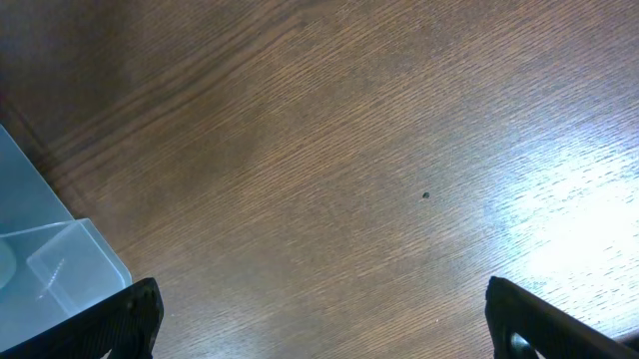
Need depth of pixel (136, 191) from the camera. Use centimetres.
Answer:
26.2cm
Need depth of pixel (51, 62) from the camera. Use centimetres.
Answer:
25.4cm
Need depth of pixel (135, 202) from the camera. Use centimetres.
Answer:
26.4cm
Need depth of pixel (421, 147) from the camera. Use centimetres.
Answer:
22.8cm
Need depth of pixel (352, 306) from the camera. Use centimetres.
Answer:
25.4cm
